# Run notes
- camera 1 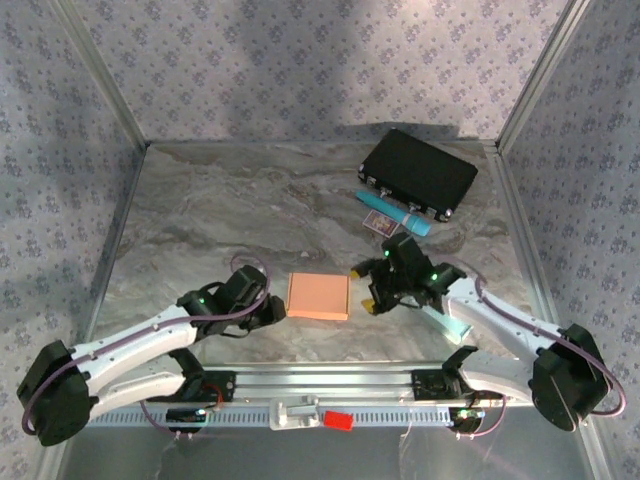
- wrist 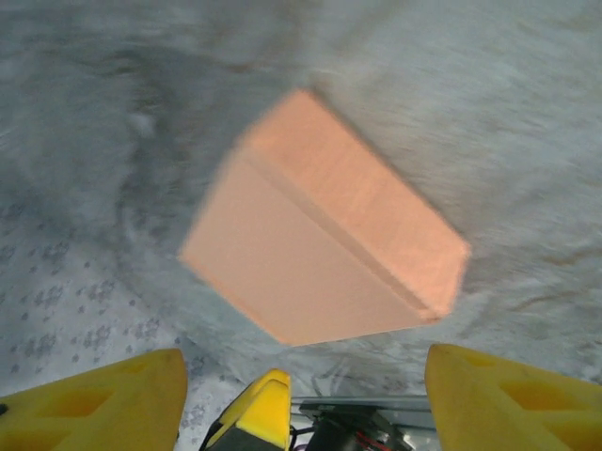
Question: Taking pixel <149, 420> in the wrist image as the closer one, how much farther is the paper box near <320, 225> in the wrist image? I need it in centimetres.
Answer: 6.2

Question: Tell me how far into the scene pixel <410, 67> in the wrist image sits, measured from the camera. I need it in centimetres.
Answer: 12.4

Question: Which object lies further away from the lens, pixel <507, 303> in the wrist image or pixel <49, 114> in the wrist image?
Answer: pixel <49, 114> in the wrist image

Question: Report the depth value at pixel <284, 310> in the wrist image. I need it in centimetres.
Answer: 21.5

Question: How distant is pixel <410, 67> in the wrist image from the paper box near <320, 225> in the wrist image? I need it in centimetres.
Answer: 6.3

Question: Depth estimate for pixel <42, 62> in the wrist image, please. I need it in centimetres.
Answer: 26.7

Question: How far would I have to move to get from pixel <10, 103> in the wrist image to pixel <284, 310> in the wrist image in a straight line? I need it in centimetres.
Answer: 36.0

